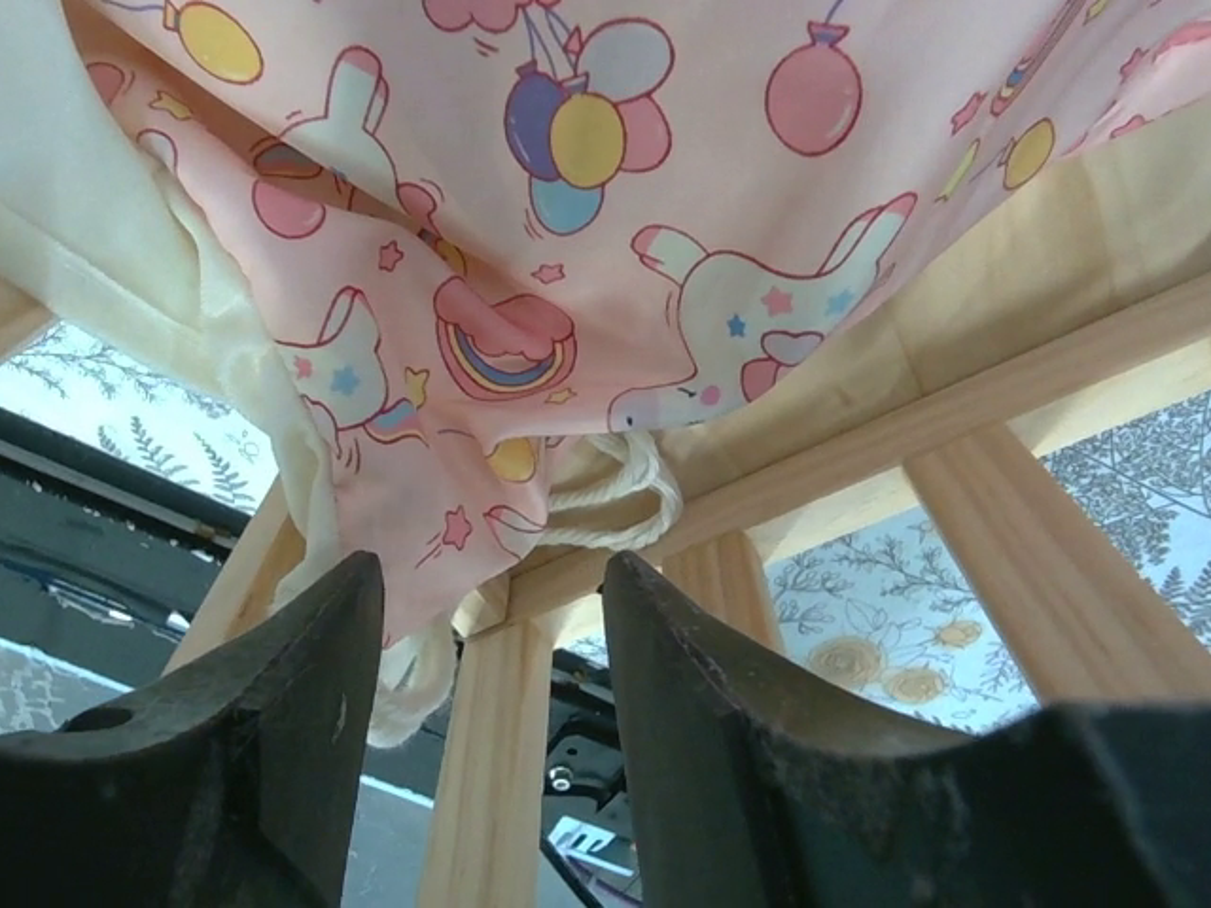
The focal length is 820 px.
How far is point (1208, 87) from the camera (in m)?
0.179
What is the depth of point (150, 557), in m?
0.427
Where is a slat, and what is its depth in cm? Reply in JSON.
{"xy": [1104, 644], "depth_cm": 14.8}
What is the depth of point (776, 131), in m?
0.123
